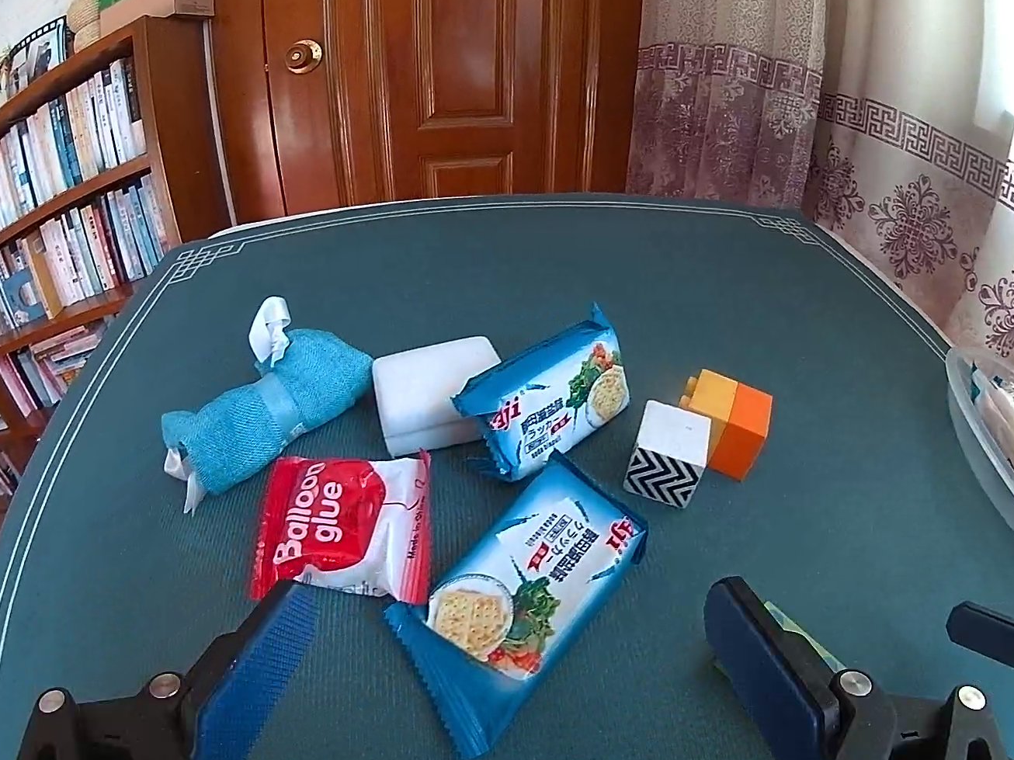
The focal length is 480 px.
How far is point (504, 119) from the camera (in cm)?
77.9
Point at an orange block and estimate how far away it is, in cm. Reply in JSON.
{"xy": [730, 421], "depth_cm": 19.2}
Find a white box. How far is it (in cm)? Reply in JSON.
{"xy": [431, 394], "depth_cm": 20.3}
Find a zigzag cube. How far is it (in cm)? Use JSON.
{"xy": [665, 453], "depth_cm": 18.0}
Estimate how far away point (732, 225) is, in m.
0.43
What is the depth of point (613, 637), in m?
0.16
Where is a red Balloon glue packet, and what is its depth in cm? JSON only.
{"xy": [343, 527], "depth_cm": 15.9}
